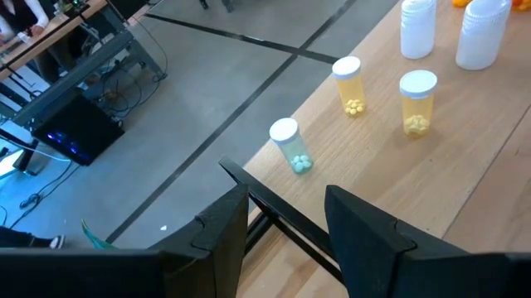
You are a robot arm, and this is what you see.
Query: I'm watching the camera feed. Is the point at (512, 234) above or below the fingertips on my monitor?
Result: Below
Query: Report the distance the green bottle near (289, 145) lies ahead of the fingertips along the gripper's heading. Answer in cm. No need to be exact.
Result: Approx. 13cm
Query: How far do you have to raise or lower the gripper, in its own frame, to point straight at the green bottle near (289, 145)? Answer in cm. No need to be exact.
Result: Down by 2cm
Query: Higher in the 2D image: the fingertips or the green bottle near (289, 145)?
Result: The green bottle near (289, 145)
